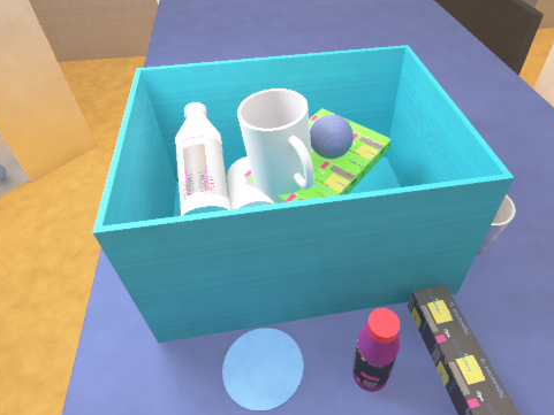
**Question:** Has the spot at (456, 327) got more than 30 centimeters of space between it and the camera? (Y/N)
**Answer:** Y

**Question:** The spot at (378, 181) vs the ball near (331, 136), which is nearer the lens?
**Answer:** the ball near (331, 136)

**Question:** For the mug near (278, 144) and the spot at (380, 123), which is farther from the camera?
**Answer:** the spot at (380, 123)

